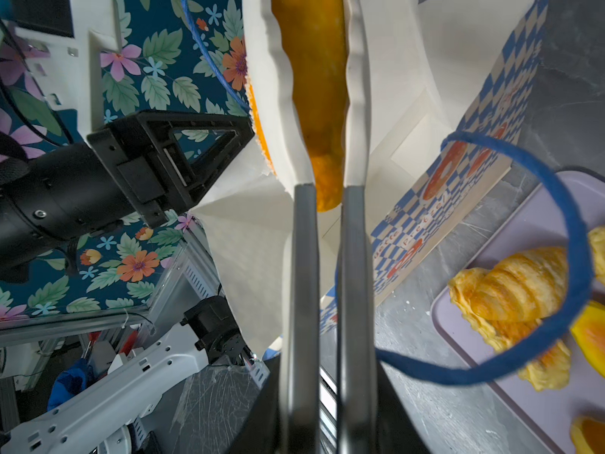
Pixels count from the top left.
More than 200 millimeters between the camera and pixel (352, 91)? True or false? False
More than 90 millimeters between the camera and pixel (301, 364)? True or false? False
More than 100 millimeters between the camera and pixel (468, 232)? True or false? True
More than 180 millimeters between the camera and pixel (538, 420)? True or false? True
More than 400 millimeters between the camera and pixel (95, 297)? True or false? True
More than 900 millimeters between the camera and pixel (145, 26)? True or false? False
